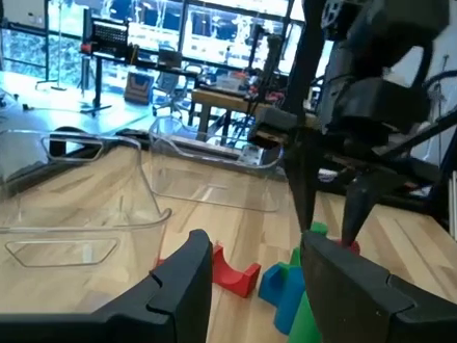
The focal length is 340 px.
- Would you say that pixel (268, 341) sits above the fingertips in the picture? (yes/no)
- No
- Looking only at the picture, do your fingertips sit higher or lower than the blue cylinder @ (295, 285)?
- Higher
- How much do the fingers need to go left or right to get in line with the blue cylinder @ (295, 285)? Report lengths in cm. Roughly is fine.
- Right by 5 centimeters
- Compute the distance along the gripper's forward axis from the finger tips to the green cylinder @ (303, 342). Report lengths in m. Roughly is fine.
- 0.12 meters
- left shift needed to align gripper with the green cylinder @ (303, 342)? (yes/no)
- No
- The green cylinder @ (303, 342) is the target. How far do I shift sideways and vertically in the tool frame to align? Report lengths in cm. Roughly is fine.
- Right by 5 centimeters, down by 16 centimeters
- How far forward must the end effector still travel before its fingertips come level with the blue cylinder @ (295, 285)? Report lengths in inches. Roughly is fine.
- 6 inches
